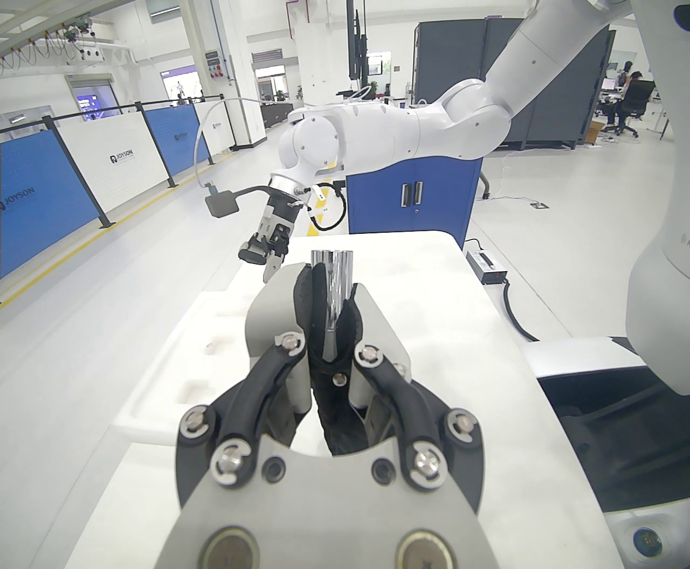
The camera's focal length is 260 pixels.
camera-to-point x=481, y=23 distance	2.82 metres.
farther from lens, point x=271, y=41 or point x=219, y=380	Point x=271, y=41.
point x=109, y=88 distance from point x=169, y=64	1.24 metres.
point x=101, y=452 z-depth	0.94 metres.
farther one between point x=343, y=76 and point x=109, y=88	Point x=343, y=76.
point x=169, y=64 distance from lens	4.80 metres.
range point x=101, y=452 to point x=481, y=23	5.07 metres.
straight-line distance point x=343, y=76 to point x=271, y=41	1.85 metres.
